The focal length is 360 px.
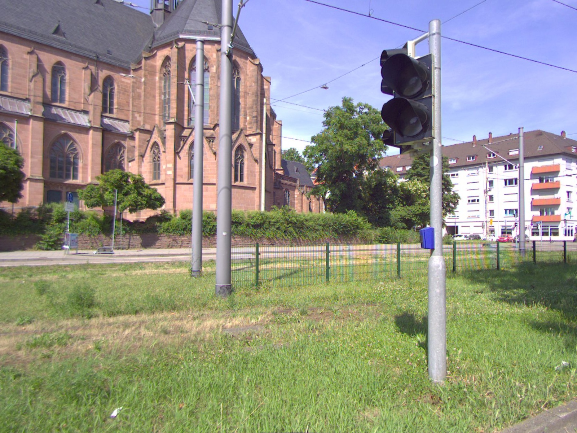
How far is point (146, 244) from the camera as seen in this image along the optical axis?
27262 millimetres

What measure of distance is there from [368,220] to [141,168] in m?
28.8

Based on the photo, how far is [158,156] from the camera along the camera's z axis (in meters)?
36.5

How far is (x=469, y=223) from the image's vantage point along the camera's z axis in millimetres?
73740

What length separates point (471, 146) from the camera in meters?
77.9

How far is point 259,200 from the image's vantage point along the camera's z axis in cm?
3357

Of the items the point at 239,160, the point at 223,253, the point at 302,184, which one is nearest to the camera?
the point at 223,253

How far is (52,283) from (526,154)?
77.2 metres

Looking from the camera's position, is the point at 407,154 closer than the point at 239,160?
Yes

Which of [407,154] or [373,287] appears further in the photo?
[373,287]

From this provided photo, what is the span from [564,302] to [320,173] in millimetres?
39122

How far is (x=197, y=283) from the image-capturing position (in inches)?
390

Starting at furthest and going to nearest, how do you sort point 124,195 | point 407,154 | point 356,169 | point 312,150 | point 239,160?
point 356,169 > point 312,150 > point 239,160 > point 124,195 > point 407,154

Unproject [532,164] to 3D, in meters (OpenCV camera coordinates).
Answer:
(45.35, -9.35, 65.15)

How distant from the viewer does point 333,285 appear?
30.0ft

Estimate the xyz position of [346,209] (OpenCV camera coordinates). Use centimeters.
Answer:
(630, -68, 3840)

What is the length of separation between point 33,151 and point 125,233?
1561cm

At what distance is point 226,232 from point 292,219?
25.7 meters

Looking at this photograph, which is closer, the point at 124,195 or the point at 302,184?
the point at 124,195

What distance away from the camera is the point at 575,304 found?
265 inches

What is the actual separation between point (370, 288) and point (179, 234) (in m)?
22.5

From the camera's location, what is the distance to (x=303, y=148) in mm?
42505

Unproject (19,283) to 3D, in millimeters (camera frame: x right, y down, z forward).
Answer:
(-7575, 1802, 10172)
